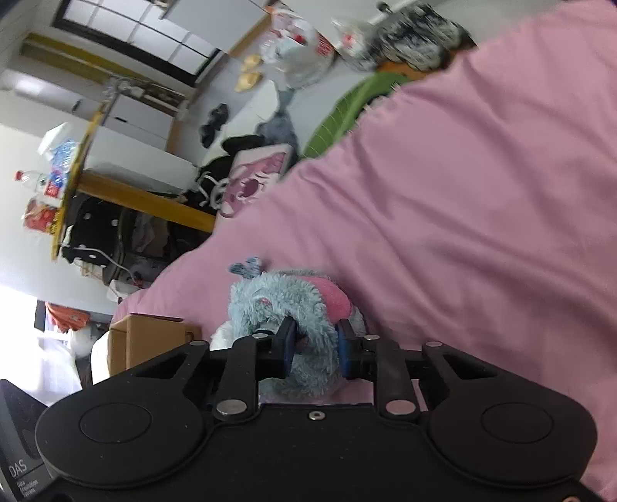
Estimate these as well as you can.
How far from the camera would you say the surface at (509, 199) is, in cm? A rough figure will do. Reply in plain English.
In this image, the depth of the surface at (509, 199) is roughly 13cm.

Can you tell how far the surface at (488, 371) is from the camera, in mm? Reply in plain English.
The depth of the surface at (488, 371) is 68mm.

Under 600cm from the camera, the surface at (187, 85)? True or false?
true

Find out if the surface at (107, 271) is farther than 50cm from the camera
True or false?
true

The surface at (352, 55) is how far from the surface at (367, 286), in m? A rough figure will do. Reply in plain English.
The surface at (367, 286) and the surface at (352, 55) are 0.97m apart.

